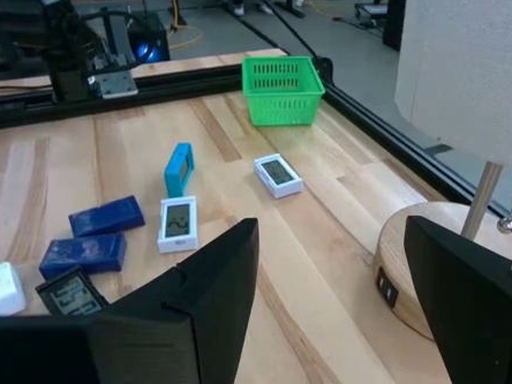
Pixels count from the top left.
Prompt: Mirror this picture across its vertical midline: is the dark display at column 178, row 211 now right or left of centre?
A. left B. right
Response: B. right

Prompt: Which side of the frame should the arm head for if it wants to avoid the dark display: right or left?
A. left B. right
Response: B. right

